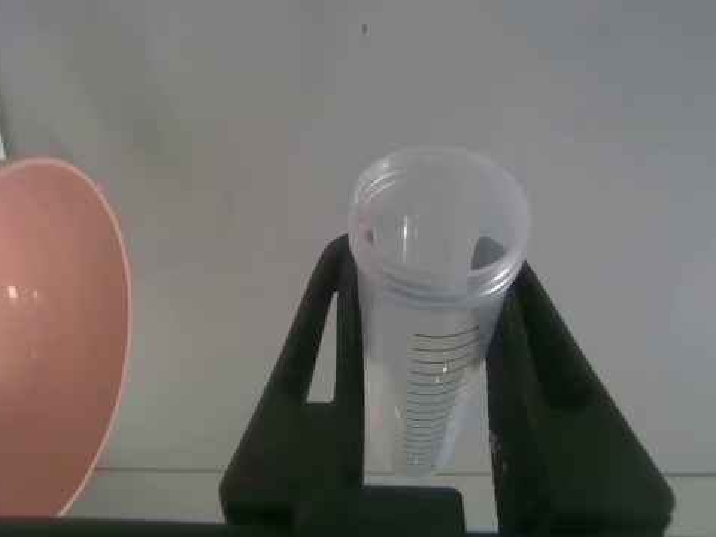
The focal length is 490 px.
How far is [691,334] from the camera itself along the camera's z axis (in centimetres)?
33.9

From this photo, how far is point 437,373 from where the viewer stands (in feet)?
0.367

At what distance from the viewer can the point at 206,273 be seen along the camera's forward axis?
0.309m

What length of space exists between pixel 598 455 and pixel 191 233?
27.0 centimetres

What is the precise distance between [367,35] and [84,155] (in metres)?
0.169

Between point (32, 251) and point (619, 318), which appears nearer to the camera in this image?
point (32, 251)

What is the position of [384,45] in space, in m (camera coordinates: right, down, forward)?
(0.014, -0.118, 0.257)

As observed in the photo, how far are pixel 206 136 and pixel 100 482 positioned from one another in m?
0.285

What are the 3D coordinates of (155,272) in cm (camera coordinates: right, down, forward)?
(-12.5, 0.2, 30.7)

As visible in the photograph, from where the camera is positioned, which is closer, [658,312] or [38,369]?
[38,369]

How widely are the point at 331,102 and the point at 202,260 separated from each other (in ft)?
0.410

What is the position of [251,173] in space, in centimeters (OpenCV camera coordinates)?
(-6.1, -5.5, 28.3)

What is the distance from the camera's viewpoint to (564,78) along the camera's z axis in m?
0.264

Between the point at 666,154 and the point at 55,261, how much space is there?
0.340 m

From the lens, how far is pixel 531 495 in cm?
6.9

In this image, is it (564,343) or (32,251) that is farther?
(32,251)

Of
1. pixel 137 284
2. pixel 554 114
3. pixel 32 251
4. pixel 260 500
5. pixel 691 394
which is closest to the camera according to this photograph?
pixel 260 500

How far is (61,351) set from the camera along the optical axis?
0.247m

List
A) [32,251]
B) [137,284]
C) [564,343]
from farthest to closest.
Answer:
[137,284]
[32,251]
[564,343]

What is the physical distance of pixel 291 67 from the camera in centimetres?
26.0

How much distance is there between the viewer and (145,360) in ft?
1.096

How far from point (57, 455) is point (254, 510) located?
20.8 cm

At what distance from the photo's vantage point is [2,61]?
0.254 meters
